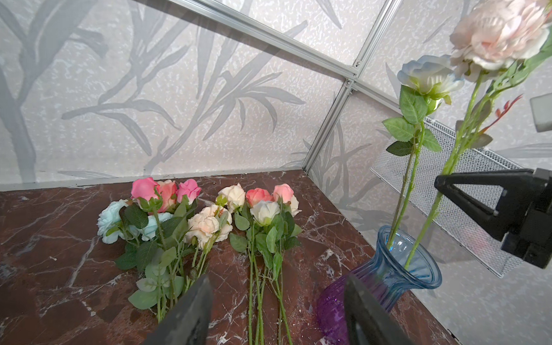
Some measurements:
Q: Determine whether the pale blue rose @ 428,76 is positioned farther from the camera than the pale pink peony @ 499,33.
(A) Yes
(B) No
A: (A) Yes
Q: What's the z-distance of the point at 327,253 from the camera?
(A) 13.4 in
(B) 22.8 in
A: (B) 22.8 in
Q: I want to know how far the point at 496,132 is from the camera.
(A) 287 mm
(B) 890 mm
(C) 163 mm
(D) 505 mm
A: (D) 505 mm
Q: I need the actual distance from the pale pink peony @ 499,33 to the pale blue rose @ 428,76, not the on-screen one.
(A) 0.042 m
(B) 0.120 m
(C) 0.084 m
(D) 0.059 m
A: (B) 0.120 m
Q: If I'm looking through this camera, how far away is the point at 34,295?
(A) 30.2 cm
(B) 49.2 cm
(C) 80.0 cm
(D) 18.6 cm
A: (A) 30.2 cm
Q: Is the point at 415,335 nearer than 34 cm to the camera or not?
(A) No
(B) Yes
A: (A) No
